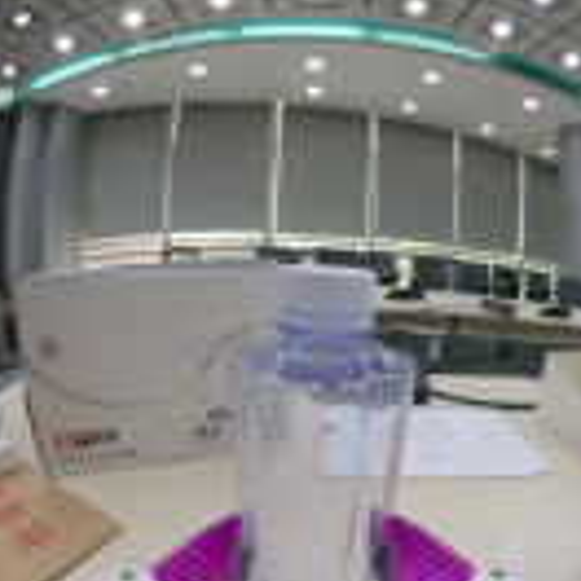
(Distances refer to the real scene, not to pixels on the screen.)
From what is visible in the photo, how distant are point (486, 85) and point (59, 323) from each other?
4516mm

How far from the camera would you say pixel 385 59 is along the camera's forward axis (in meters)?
3.30

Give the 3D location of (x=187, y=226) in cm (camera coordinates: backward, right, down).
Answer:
(-497.7, -137.0, -88.7)

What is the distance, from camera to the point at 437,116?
186.50 inches

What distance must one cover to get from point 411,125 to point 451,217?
1.53 meters

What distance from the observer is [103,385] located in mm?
357

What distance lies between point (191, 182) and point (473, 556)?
5.18 meters

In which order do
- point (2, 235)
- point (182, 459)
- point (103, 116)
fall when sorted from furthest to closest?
point (103, 116)
point (2, 235)
point (182, 459)

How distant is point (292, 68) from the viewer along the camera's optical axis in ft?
12.21

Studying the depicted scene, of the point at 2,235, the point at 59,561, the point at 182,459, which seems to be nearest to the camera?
the point at 59,561

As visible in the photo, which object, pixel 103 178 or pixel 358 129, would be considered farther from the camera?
pixel 358 129

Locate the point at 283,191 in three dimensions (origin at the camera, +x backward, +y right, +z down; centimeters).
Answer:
(-510.2, -10.1, -135.3)

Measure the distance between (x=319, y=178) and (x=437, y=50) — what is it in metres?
2.55

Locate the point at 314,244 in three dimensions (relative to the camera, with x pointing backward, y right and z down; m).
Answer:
(-5.239, 0.321, -0.641)

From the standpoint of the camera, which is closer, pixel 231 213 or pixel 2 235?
pixel 2 235

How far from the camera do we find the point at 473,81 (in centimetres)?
336.7

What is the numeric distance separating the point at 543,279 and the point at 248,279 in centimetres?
638.8

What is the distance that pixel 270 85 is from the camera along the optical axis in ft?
13.92

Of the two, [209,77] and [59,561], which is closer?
[59,561]

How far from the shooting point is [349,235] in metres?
5.29

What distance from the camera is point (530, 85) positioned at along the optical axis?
9.878ft

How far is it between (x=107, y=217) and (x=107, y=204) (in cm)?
18.4

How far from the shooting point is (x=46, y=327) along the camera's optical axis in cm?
32.7
